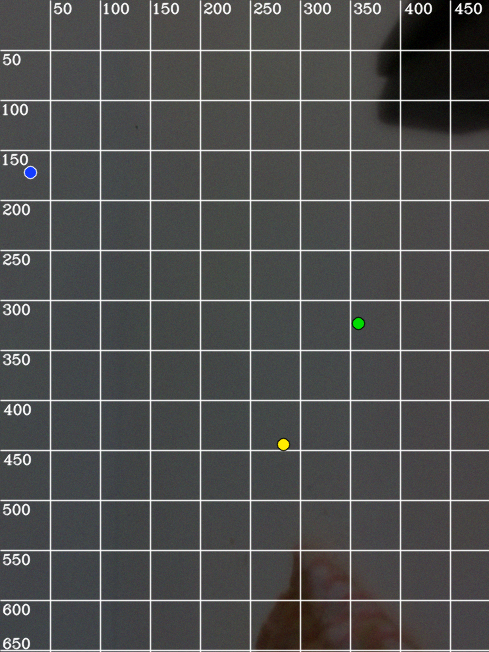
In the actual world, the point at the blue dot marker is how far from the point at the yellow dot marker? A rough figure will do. I get 33 cm.
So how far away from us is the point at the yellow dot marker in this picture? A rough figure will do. Maybe 39 cm.
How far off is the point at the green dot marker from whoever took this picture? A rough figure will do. Somewhere near 35 cm.
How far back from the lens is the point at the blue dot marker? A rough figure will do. That's 53 cm.
